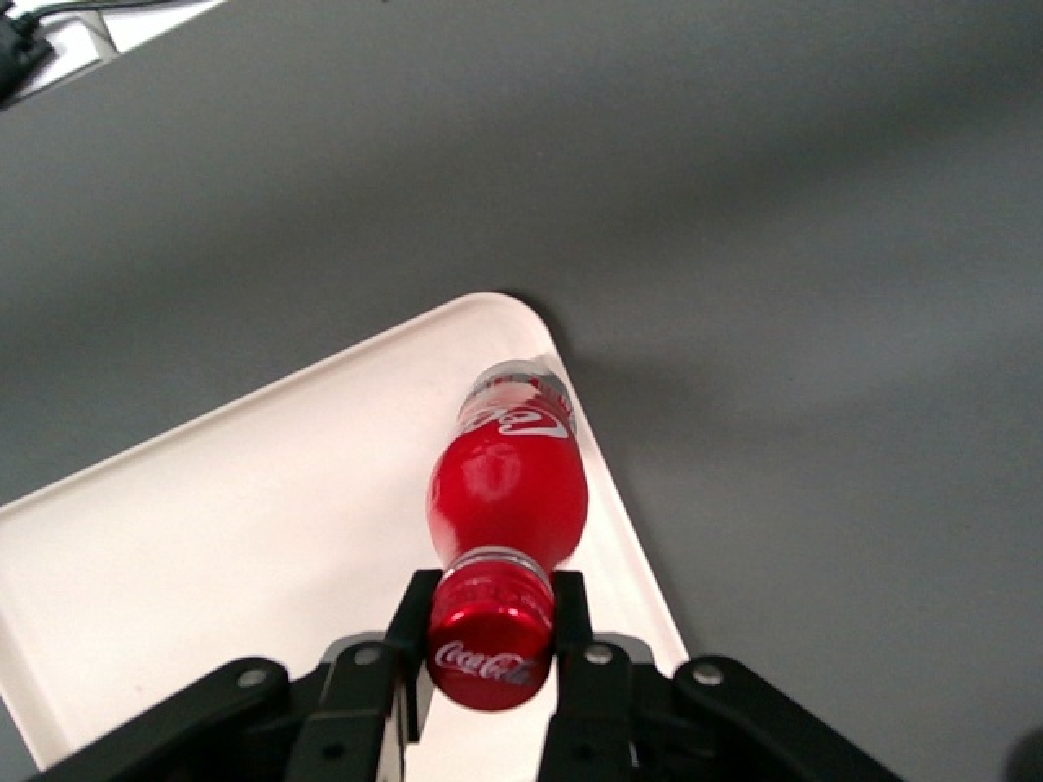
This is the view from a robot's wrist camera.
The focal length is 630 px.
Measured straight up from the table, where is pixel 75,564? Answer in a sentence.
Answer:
Measured up from the table, pixel 75,564 is at 0.000 meters.
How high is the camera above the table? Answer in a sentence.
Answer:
The camera is 0.320 meters above the table.
